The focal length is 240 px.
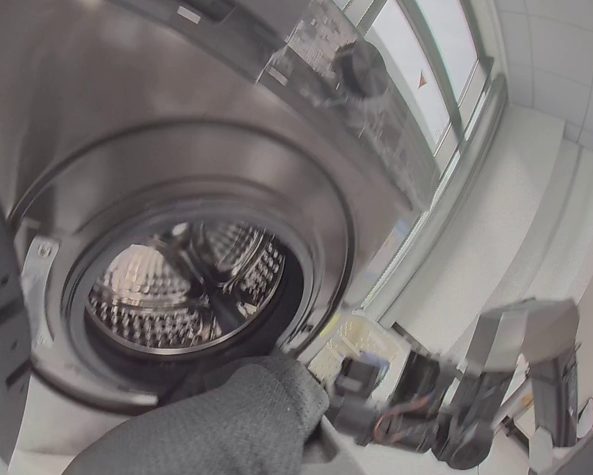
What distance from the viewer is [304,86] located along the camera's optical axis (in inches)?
7.30

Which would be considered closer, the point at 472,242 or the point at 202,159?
the point at 202,159

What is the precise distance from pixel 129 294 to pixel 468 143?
2599 mm

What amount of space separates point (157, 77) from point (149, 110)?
0.077ft

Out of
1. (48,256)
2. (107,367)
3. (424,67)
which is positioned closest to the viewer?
(48,256)

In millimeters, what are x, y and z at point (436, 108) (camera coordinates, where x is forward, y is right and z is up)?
(1652, 1144, 1028)

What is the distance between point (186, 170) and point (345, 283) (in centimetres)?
30.0

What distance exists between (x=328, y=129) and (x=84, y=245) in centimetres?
24.4

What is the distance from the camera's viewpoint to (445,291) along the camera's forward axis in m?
2.027

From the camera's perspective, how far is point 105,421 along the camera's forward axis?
0.233 m

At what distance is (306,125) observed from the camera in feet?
0.681

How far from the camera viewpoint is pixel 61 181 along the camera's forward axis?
11.9 centimetres

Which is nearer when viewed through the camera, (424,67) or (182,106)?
(182,106)

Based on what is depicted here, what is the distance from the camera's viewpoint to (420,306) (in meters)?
2.147

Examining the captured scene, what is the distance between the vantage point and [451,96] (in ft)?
5.263

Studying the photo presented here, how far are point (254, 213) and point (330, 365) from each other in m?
0.679

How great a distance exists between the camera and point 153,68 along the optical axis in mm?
121

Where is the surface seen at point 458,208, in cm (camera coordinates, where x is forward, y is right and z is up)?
(198.9, 149.8, 27.2)

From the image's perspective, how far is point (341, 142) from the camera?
0.239 meters

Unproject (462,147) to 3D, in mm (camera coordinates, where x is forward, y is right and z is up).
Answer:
(1896, 1528, 827)

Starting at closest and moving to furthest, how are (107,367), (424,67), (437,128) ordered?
(107,367)
(424,67)
(437,128)

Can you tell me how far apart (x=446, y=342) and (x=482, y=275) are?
2.287 ft
